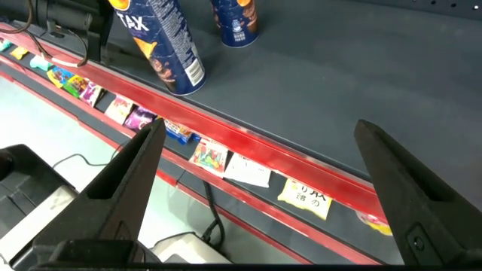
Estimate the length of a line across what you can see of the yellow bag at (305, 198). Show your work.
Actual size ~ 12.1 cm
Endpoints: (283, 188), (328, 208)
Size in pixels = sqrt((328 - 283)**2 + (208 - 188)**2) = 49 px
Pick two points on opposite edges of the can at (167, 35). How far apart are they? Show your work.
Actual size ~ 6.1 cm
Endpoints: (142, 52), (186, 23)
Size in pixels = sqrt((186 - 142)**2 + (52 - 23)**2) = 53 px
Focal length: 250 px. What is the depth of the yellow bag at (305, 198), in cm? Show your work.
Distance from the camera = focal length * actual size / size in pixels = 250 * 12.1 / 49 = 61.7 cm
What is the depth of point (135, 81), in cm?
39.9
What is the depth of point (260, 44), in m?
0.384
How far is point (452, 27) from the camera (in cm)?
34.2
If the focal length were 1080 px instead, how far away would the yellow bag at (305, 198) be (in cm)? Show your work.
Distance from the camera = focal length * actual size / size in pixels = 1080 * 12.1 / 49 = 266.7 cm
